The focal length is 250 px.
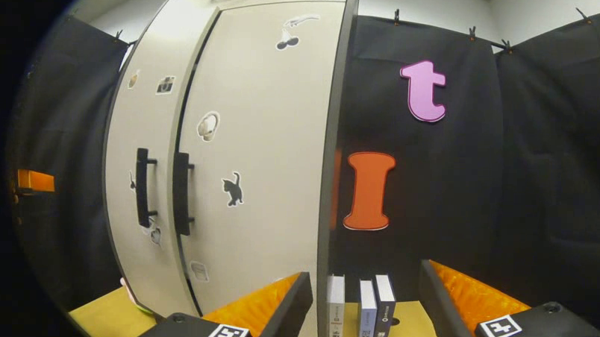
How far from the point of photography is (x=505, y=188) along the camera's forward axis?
2.377 ft

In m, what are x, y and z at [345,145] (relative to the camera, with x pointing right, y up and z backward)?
(0.174, 0.102, -0.893)

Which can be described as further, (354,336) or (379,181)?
(379,181)

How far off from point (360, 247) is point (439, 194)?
39.6 centimetres

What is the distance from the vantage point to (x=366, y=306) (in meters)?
0.496

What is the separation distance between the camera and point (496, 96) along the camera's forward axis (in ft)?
2.514

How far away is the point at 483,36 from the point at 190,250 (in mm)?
1670

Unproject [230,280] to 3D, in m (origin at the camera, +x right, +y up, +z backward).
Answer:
(-0.151, -0.245, -0.412)

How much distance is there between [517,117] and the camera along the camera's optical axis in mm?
682

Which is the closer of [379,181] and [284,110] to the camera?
[284,110]

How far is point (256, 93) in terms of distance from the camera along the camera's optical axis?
1.314 ft

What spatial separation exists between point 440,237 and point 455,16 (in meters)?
1.429

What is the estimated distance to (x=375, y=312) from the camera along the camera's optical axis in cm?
48.1

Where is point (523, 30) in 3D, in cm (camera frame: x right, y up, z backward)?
(118.1, 94.0, -66.4)

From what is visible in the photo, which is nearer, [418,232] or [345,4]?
[345,4]

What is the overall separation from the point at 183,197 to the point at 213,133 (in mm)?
137

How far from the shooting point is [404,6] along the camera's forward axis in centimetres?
96.9

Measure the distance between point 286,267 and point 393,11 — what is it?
1.405 meters

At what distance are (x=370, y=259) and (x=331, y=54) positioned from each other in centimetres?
82.2

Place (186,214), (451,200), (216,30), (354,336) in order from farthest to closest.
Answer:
(451,200) > (354,336) > (216,30) > (186,214)

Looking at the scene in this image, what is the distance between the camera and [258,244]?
39.7 cm

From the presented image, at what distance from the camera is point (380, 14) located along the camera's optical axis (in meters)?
0.976

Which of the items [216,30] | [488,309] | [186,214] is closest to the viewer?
[488,309]
